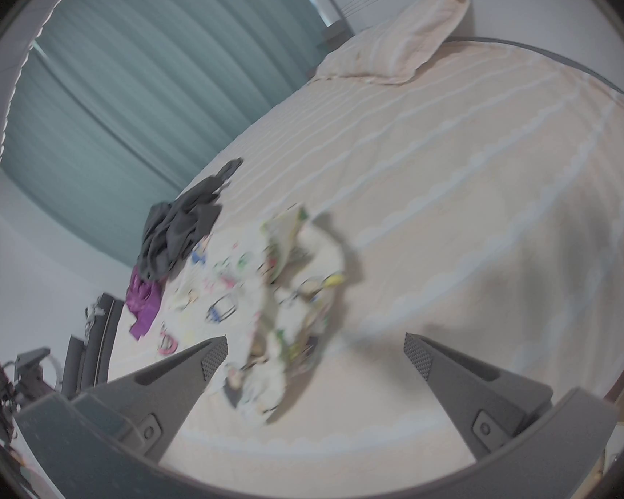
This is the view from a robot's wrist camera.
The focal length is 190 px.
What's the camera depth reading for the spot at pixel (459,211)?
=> 13.7 centimeters
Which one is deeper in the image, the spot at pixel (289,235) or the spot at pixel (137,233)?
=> the spot at pixel (137,233)
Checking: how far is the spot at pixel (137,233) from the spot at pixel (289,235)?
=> 238.4 centimeters
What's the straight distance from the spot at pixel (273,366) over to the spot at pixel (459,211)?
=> 20.0 centimeters
